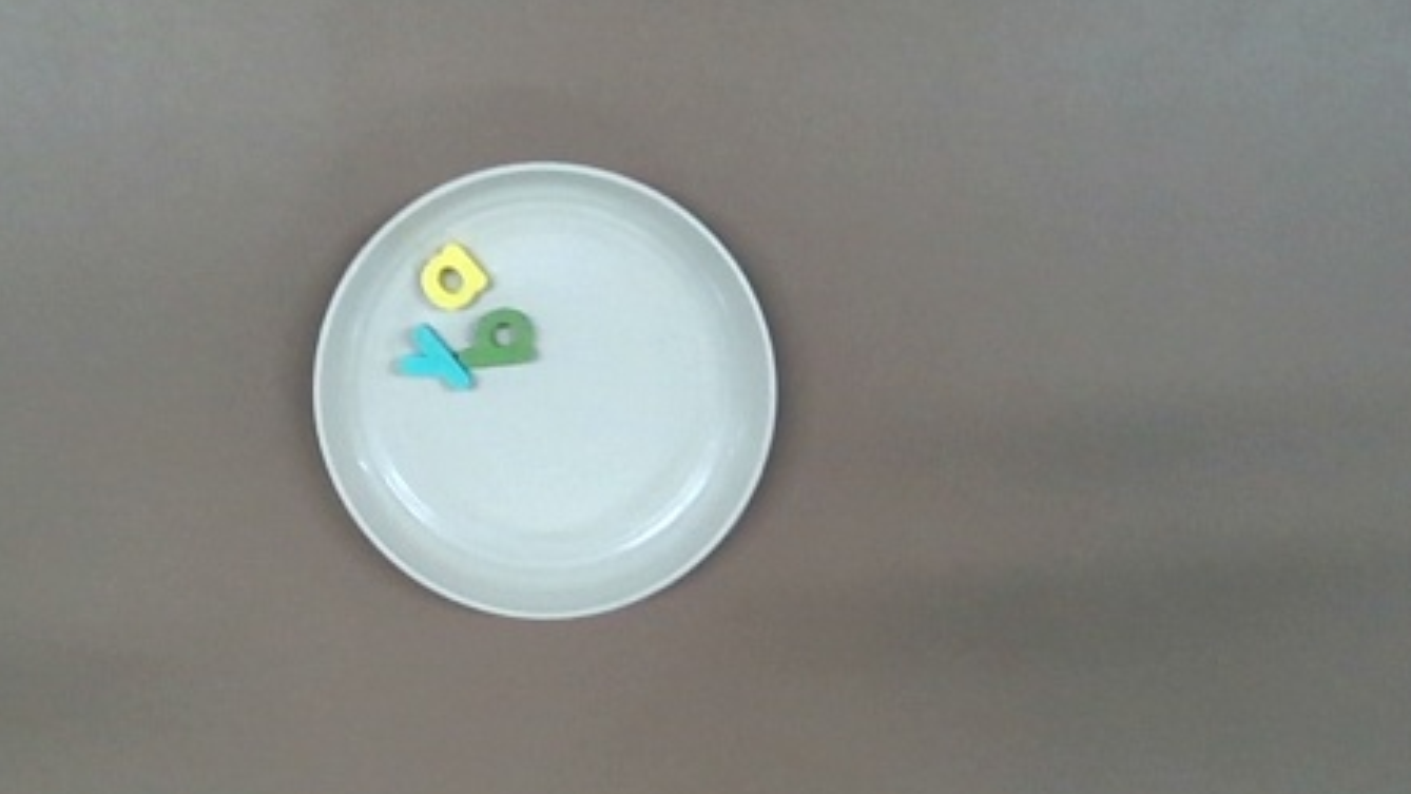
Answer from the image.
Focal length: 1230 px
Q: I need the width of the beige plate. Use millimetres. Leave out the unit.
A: 200
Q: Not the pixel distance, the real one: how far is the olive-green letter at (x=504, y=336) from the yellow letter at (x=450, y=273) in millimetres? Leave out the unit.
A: 36
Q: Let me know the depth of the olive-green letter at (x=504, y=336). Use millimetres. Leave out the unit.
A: 539
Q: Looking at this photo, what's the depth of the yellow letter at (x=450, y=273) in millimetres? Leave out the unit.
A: 532
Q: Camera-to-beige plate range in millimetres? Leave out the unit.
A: 554
